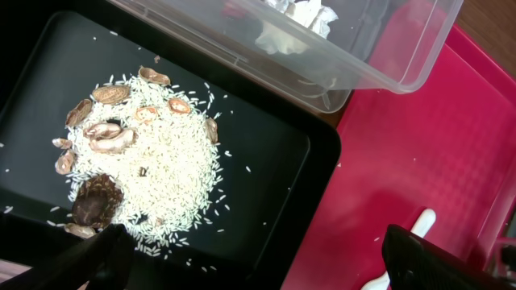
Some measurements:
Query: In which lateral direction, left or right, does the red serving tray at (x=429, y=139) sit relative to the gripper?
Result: Hmm, right.
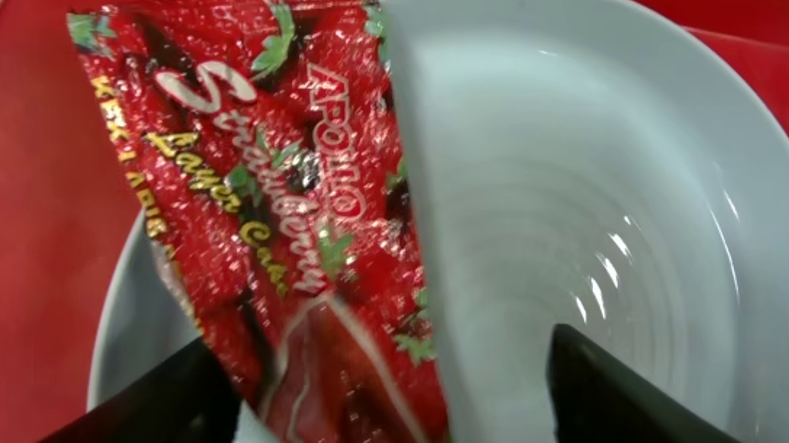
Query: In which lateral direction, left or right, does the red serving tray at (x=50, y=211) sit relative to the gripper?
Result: Hmm, left.
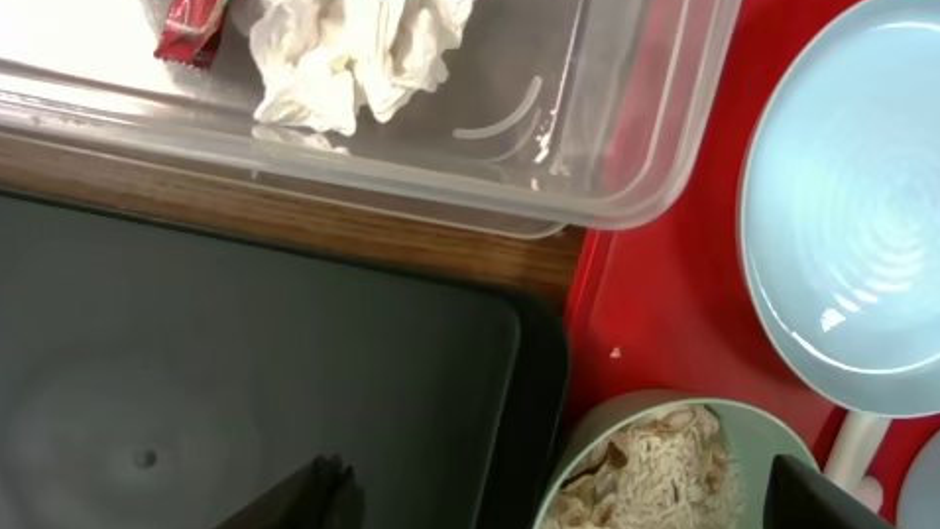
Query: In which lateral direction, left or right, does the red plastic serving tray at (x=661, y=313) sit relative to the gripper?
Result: Hmm, right.
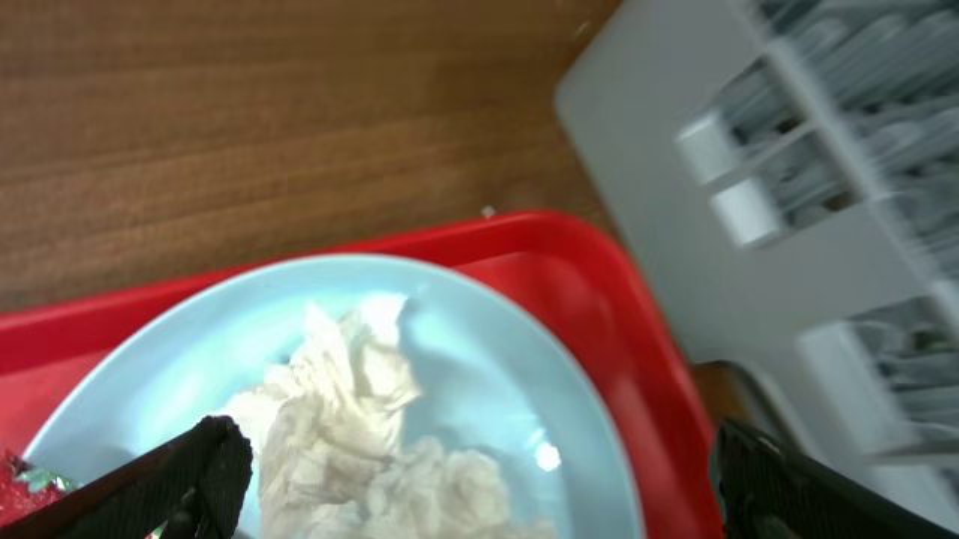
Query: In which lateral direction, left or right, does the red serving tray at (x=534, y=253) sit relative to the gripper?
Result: Hmm, right.
